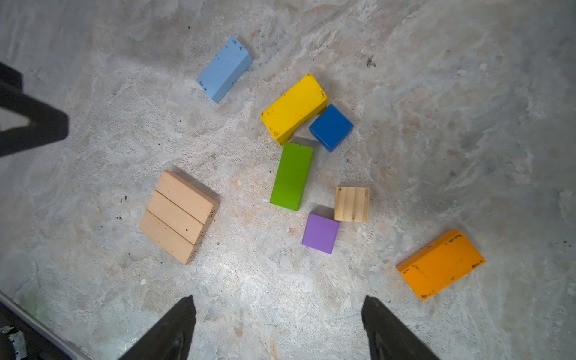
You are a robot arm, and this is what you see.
Which image direction, right or left, takes a centred tool away from the orange bar located at (441, 265)? Return JSON.
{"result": "left"}
Gripper's leading side when heading for the purple cube located at (320, 232), camera view: right or left? Return JSON.
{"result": "right"}
Of the two ends of the x-interval covering the orange bar located at (441, 265) and the yellow bar located at (292, 107), which, left or right, is set by the yellow bar located at (292, 107)? Return JSON.
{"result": "left"}
